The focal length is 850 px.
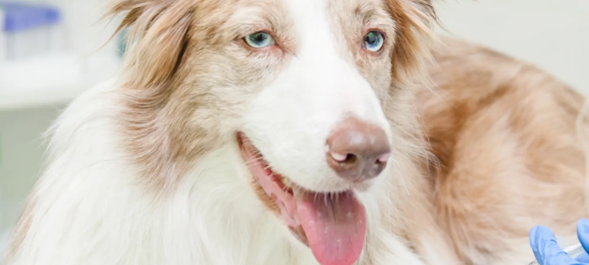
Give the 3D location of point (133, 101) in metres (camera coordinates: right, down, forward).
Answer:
(-0.24, -0.05, 1.27)

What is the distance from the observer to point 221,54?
1.20 meters

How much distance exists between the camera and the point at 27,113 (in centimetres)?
273

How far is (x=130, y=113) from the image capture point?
127 centimetres

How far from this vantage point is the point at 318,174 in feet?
3.41

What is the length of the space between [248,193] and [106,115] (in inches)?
9.8

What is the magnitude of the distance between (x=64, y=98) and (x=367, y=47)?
138 cm

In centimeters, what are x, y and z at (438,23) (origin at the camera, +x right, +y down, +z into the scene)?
(24, -18, 141)

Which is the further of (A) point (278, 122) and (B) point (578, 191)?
(B) point (578, 191)

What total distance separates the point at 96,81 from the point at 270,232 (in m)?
1.36

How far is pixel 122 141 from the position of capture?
4.11ft

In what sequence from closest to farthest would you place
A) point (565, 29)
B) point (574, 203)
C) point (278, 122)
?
point (278, 122) < point (574, 203) < point (565, 29)

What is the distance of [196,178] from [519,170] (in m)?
0.76

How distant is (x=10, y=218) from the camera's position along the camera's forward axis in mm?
2732

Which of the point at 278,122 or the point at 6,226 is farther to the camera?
the point at 6,226

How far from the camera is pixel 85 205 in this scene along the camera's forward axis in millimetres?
1239

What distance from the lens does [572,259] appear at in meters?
0.98

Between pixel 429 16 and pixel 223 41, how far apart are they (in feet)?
1.26

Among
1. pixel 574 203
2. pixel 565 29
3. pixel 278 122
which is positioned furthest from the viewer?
pixel 565 29

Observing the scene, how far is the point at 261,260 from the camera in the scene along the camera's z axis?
1268mm

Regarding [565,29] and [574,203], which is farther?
[565,29]

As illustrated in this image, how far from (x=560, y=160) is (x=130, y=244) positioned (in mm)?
924

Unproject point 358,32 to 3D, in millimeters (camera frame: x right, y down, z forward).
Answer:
(90, -140, 1196)
